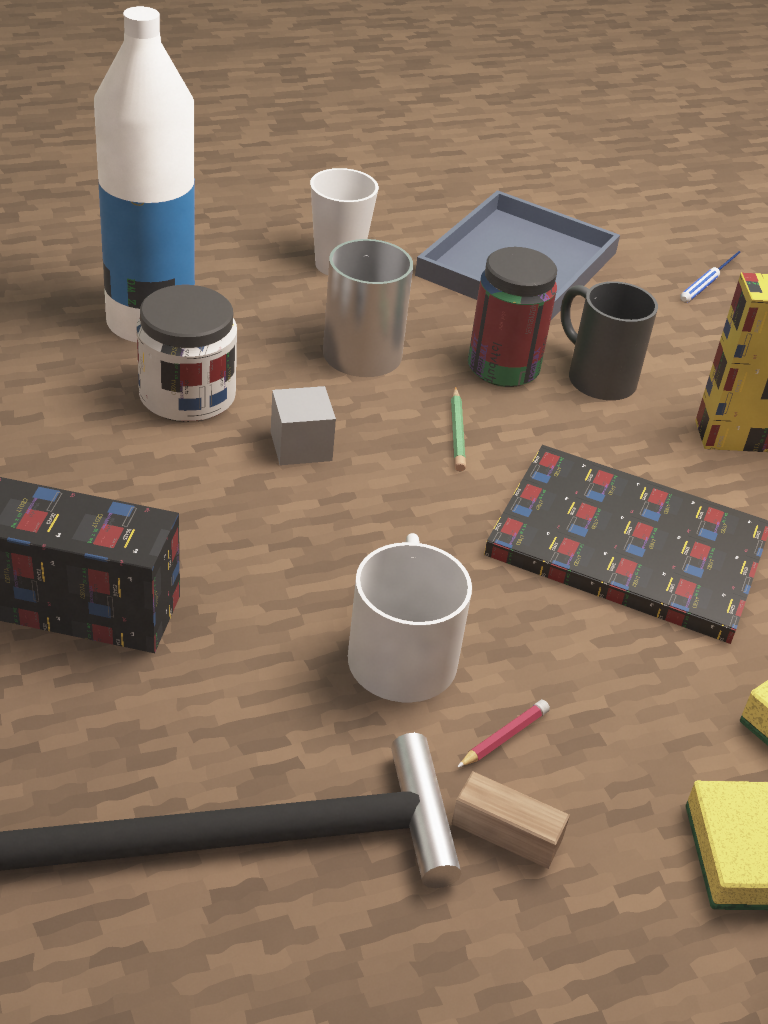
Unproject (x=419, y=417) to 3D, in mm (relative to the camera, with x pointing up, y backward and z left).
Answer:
(89, -1281, -34)

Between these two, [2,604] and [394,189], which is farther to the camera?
[394,189]

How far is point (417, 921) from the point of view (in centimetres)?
88.2

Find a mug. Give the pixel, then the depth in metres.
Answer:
[609, 338], 1.283 metres

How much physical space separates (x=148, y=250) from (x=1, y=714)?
48.5 centimetres

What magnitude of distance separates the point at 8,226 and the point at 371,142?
475 mm

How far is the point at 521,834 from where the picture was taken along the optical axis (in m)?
0.911

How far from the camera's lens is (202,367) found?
1.201 m

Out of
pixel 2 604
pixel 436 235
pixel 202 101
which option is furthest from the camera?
pixel 202 101

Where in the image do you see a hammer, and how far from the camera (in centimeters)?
(262,825), 89.9 centimeters

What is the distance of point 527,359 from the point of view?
1306mm

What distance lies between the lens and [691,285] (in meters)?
1.480

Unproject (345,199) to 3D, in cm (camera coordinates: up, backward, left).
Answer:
(33.4, -144.9, 4.1)

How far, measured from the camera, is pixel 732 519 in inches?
46.66

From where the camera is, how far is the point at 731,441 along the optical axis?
1278mm

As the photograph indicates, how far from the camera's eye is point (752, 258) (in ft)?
5.119

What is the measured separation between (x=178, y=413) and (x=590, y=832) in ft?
1.763

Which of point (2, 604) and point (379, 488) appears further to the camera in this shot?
point (379, 488)

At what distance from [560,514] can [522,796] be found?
1.035 ft
